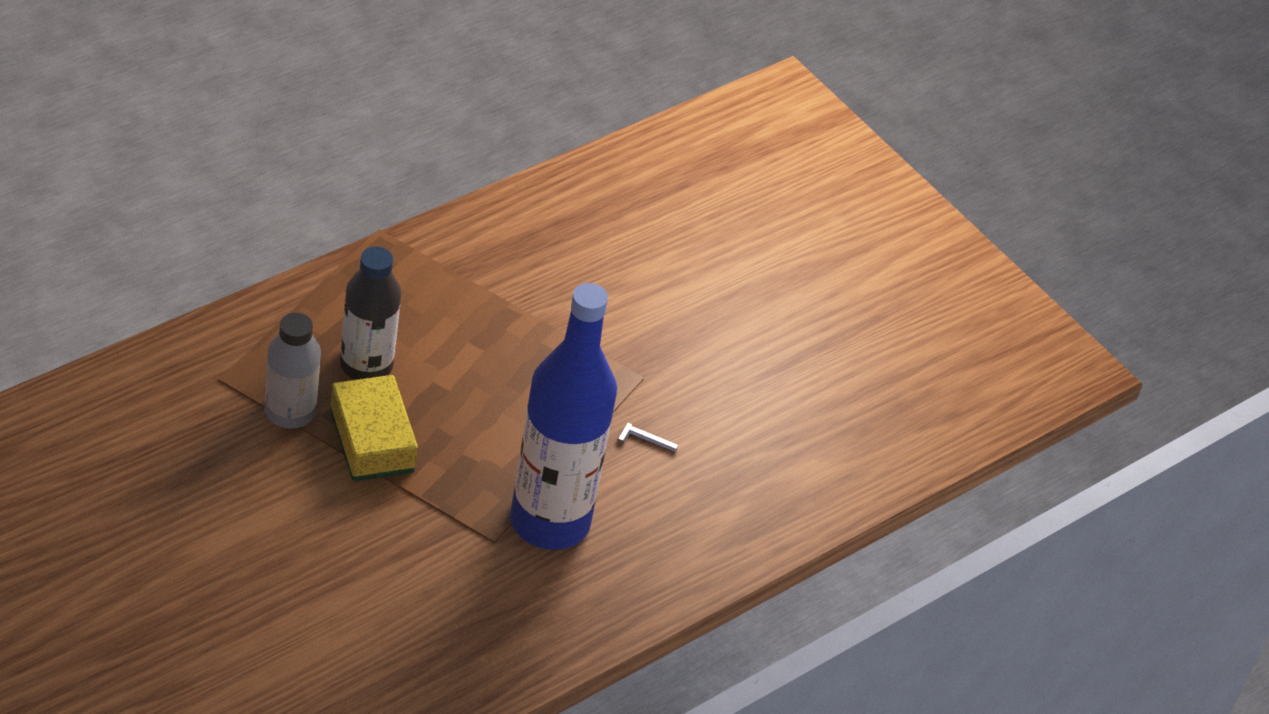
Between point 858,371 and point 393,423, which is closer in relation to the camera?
point 393,423

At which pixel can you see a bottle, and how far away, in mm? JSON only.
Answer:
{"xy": [566, 431], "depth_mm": 2513}

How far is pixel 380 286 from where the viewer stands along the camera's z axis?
8.730 ft

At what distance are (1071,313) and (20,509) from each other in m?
1.769

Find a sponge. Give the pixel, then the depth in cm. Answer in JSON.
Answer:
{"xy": [373, 428], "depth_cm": 265.4}

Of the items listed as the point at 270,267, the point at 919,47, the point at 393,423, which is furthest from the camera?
the point at 919,47

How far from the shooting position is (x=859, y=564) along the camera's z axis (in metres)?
3.560

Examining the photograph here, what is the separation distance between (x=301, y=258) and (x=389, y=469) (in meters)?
1.169

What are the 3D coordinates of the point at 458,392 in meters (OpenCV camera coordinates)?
(-0.170, 0.034, 2.749)

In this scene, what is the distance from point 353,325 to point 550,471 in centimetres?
26.8

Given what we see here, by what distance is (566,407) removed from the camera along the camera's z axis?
2495 mm

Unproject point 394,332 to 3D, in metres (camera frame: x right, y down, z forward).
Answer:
(-0.228, -0.024, 2.712)

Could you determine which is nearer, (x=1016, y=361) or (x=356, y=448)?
(x=356, y=448)

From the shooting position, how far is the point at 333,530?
261.8 centimetres

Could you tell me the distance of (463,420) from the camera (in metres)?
2.726

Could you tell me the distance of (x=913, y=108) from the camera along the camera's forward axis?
415.3 centimetres

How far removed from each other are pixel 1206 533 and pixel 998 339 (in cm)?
40.3

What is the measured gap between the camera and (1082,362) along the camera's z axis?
2.893 meters

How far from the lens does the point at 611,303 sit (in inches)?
112.63
